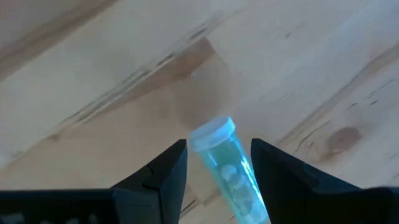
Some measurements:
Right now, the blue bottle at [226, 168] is 2 cm from the gripper tips.
